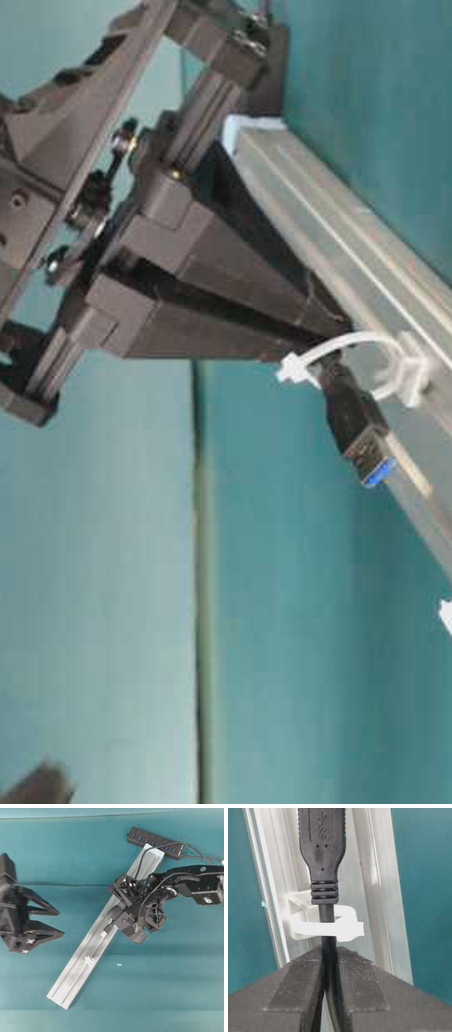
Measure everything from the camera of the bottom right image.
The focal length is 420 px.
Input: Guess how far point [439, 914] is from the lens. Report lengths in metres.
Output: 0.242 m
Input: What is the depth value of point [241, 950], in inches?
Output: 8.0 in
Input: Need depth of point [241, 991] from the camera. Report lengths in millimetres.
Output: 106 mm
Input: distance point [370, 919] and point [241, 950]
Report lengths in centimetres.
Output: 6.4 cm
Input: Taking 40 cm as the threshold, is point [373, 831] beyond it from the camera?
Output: no
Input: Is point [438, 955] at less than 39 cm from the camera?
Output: yes
